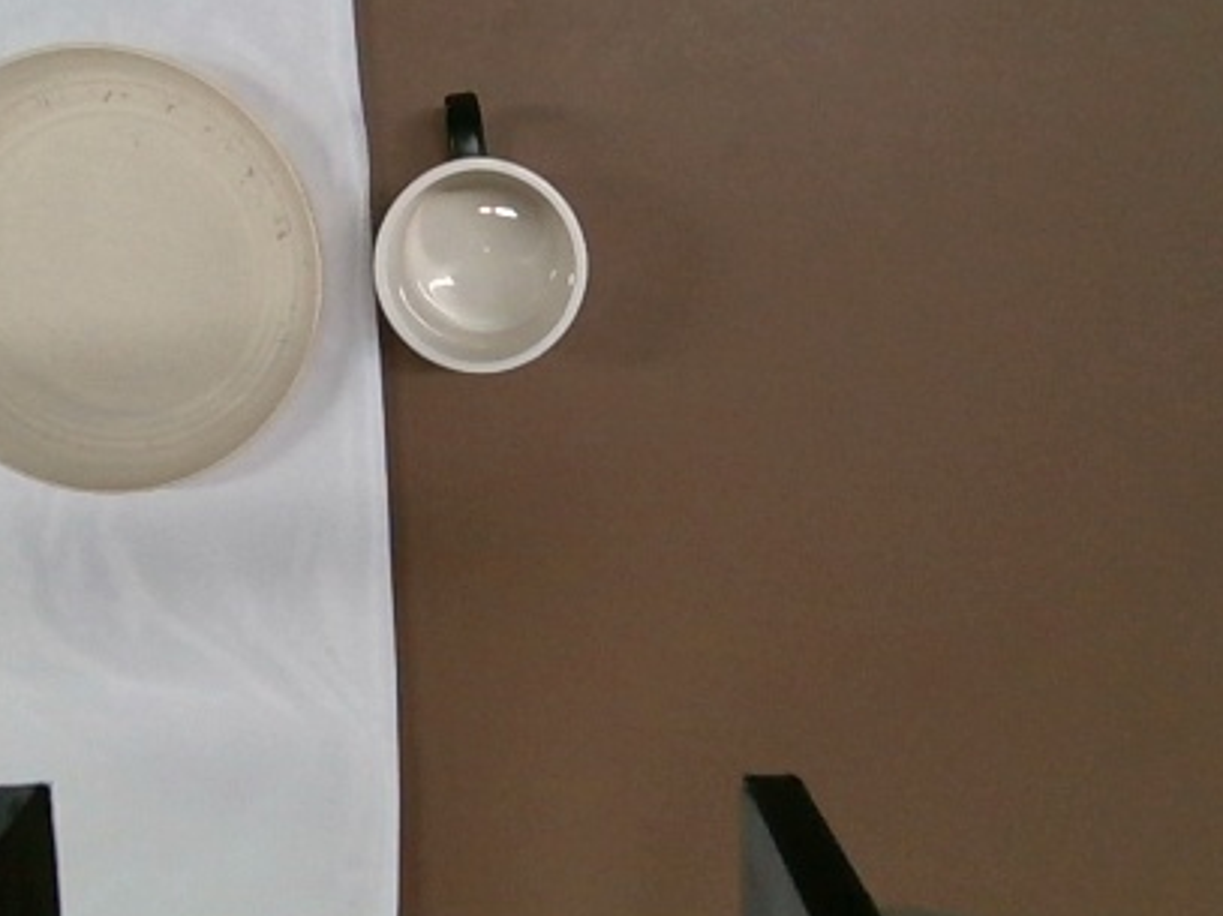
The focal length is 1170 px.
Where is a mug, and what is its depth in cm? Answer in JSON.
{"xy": [479, 265], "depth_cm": 59.3}
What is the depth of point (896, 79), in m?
0.575
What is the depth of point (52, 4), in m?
0.582
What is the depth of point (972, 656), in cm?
62.1
